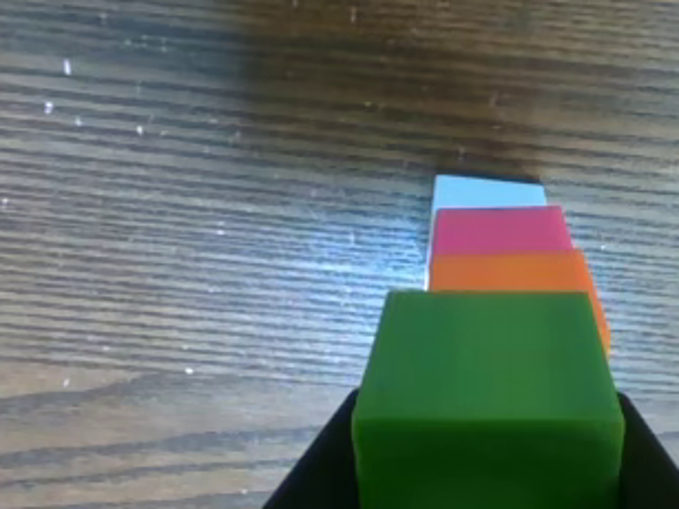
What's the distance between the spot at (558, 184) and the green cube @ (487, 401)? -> about 103mm
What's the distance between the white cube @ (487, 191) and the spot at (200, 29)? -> about 73mm
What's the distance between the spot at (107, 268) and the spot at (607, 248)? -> about 124mm
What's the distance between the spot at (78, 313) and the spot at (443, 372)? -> about 143mm
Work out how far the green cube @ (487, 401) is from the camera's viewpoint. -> about 74mm
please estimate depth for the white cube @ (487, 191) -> about 166mm
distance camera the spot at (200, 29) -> about 165mm
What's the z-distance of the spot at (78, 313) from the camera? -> about 200mm
